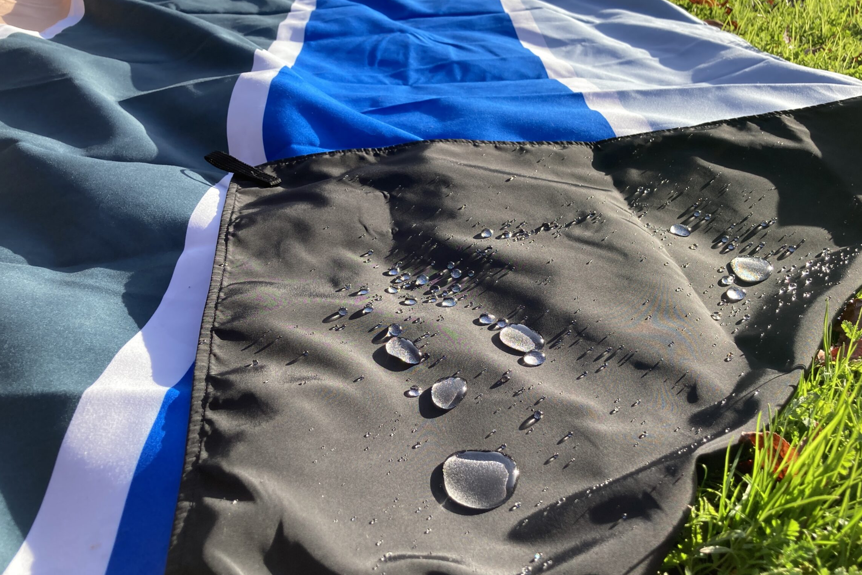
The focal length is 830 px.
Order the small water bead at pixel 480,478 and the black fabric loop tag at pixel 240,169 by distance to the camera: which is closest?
small water bead
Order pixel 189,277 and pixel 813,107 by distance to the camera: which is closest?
pixel 189,277
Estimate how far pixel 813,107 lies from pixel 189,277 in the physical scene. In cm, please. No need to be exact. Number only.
44
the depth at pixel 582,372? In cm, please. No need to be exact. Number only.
42
